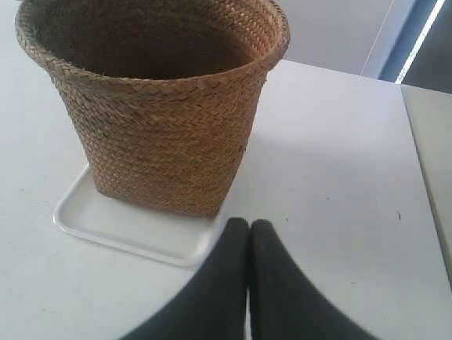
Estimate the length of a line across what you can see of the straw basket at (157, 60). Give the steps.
Real size ~ 21.9 cm
Edge pixels: (21, 45), (255, 109)
Size in the image = sqrt((255 - 21)**2 + (109 - 45)**2) = 243 px
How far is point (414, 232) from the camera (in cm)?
53.6
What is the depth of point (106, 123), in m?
0.370
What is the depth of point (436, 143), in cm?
68.4
